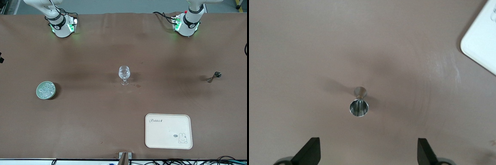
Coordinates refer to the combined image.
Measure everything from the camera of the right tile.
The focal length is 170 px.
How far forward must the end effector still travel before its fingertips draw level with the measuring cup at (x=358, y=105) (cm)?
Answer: 26.1
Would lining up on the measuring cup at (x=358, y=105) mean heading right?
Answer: no
